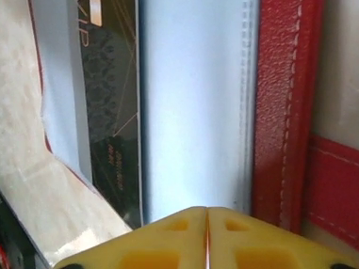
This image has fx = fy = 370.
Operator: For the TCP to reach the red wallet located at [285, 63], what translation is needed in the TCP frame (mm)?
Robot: I can touch the red wallet located at [285, 63] with my fingertips by moving 16 mm right, 42 mm up and 4 mm forward.
